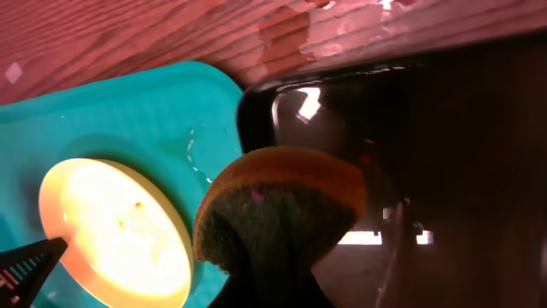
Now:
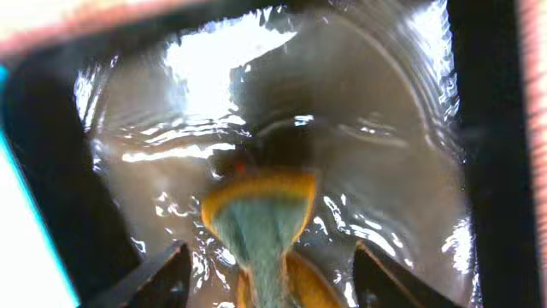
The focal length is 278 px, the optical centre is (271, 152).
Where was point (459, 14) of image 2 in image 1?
out of view
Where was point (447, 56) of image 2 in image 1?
out of view
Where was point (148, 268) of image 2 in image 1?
on the gripper
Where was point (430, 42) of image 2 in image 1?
out of view
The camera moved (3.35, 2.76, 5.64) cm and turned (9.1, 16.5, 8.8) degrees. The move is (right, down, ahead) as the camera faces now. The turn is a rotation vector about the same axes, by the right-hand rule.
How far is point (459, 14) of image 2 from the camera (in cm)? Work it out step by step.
Match in image 1: out of view, so can't triangulate
Estimated depth ≈ 11.8 cm
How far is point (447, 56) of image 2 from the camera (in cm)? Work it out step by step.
Match in image 1: out of view, so can't triangulate
Estimated depth ≈ 12.4 cm
